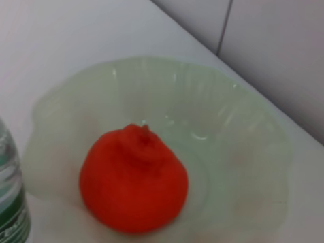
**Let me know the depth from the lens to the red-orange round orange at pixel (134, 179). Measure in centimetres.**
30.6 centimetres

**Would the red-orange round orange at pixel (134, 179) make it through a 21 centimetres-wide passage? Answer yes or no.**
yes

